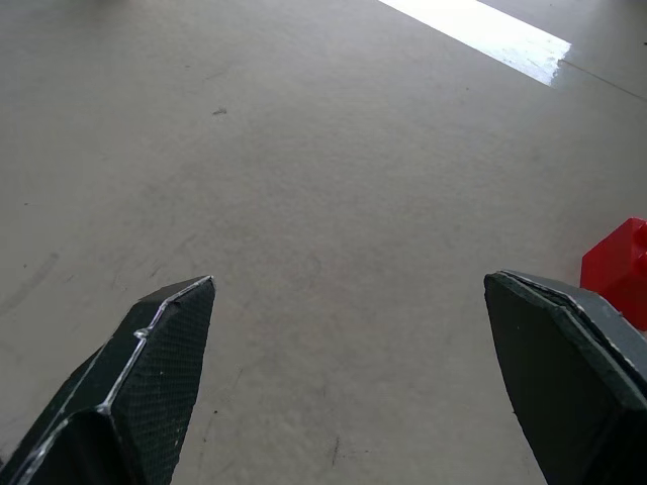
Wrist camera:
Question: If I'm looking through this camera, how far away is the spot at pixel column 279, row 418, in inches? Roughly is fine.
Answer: 6 inches

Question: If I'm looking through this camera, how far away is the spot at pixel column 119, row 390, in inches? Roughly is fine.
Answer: 2 inches

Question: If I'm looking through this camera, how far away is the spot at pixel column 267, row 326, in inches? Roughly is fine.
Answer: 7 inches

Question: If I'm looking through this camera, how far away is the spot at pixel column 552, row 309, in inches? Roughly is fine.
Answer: 3 inches

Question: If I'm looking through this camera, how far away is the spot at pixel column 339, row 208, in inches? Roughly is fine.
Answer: 8 inches

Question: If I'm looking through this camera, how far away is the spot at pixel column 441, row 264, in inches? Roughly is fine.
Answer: 8 inches

